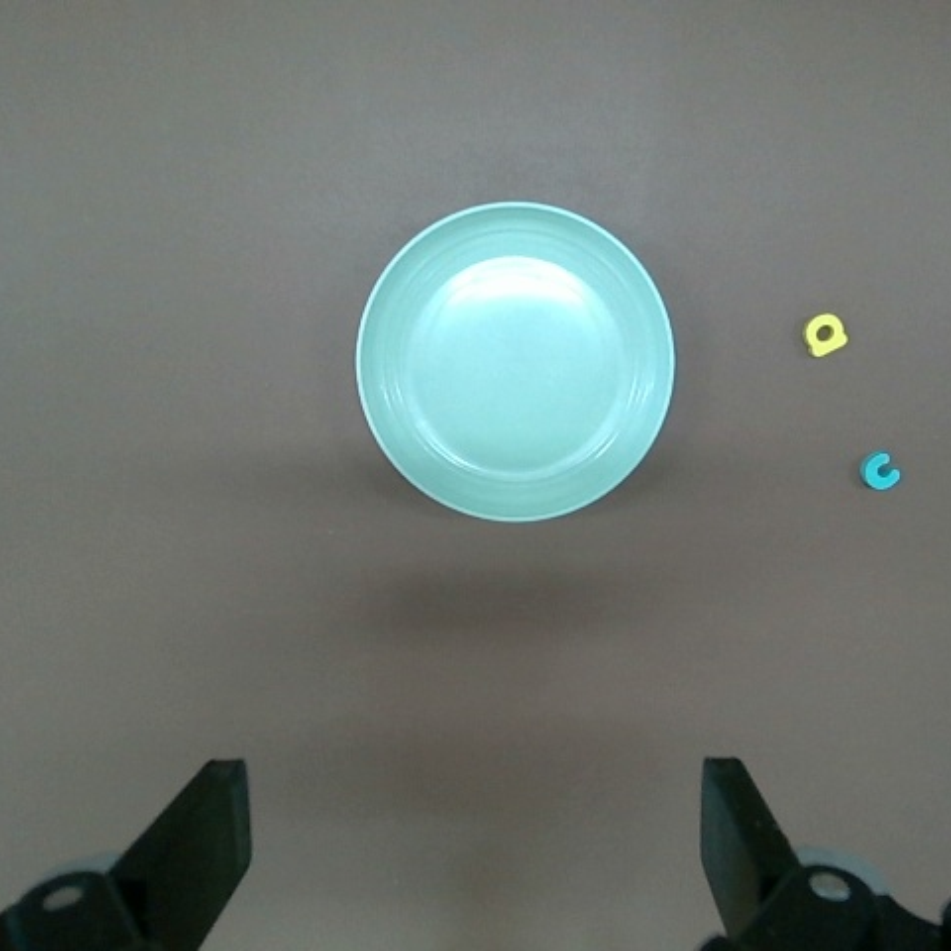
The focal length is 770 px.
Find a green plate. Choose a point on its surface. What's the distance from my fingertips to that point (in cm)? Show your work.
Where the fingertips would meet: at (477, 774), depth ~ 16.4 cm
Green plate: at (516, 337), depth ~ 49.4 cm
Forward = object depth - fingertip depth = 49.4 - 16.4 = 33.0 cm
Right of the fingertips ~ 0.4 cm
Down from the fingertips ~ -15.6 cm
Total distance = sqrt(forward**2 + right**2 + down**2) = sqrt(33.0**2 + 0.4**2 + (-15.6)**2) = 36.5 cm
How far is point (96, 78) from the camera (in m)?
0.459
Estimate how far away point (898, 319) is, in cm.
50.3
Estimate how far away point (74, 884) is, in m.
0.103
